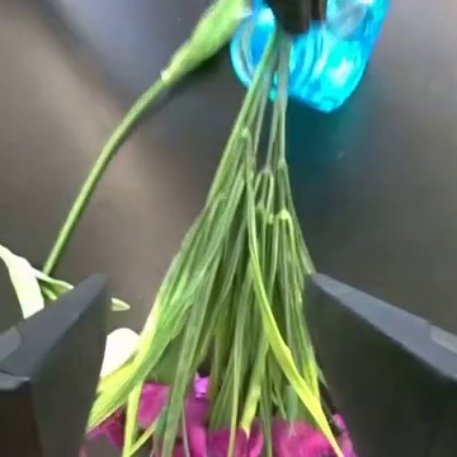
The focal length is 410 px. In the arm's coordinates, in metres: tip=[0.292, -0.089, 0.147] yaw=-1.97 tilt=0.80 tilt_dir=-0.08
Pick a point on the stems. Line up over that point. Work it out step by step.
Stems: pixel (244, 279)
Going straight down, the gripper lands at: (273, 350)
Gap right in the image ≈ -0.004 m
Gap up in the image ≈ 0.025 m
Image right, in the arm's axes = (cos(yaw), sin(yaw)) = (cos(-1.97), sin(-1.97)) = (-0.389, -0.921)
Image up, in the arm's axes = (-sin(yaw), cos(yaw)) = (0.921, -0.389)
Move = gap right · image right + gap up · image up = -0.004 · (-0.389, -0.921) + 0.025 · (0.921, -0.389) = (0.025, -0.006) m
New position = tip + move = (0.292, -0.089) + (0.025, -0.006) = (0.317, -0.095) m
Distance to move = √(0.025² + (-0.006)²) = 0.026 m
Lined up before moving (within 0.02 m)? 0.026 ≥ 0.02, so no
